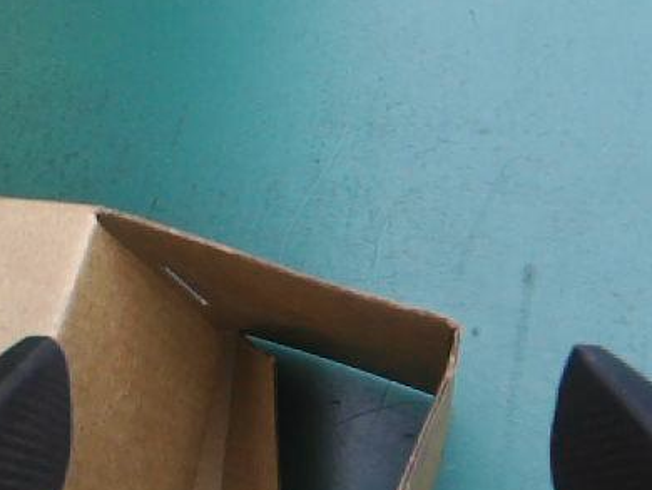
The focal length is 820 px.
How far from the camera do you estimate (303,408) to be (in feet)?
1.296

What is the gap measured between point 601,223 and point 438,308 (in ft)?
0.285

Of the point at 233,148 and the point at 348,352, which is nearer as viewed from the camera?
the point at 348,352

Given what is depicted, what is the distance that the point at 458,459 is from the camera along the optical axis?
1.250 feet

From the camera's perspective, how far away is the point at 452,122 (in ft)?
1.378

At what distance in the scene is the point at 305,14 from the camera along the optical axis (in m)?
0.446

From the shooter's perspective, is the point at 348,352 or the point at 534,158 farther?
the point at 534,158

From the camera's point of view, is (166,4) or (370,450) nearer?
(370,450)

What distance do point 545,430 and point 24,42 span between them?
345mm

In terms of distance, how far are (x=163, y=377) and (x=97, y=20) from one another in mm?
230

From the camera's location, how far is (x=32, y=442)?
0.108 meters

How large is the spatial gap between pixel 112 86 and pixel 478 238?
215 millimetres

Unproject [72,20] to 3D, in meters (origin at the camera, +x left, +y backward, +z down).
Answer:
(0.145, -0.463, -0.128)

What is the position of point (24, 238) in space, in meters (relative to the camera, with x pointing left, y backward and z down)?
(0.097, -0.263, -0.002)

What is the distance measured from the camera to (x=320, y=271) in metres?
0.410

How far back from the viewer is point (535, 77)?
0.420 metres

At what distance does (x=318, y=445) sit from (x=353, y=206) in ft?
0.379

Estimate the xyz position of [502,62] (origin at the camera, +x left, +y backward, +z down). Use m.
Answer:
(-0.091, -0.425, -0.094)

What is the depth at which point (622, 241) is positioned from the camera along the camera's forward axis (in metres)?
0.394

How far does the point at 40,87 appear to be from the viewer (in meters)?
0.454

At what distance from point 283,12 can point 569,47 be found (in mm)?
153
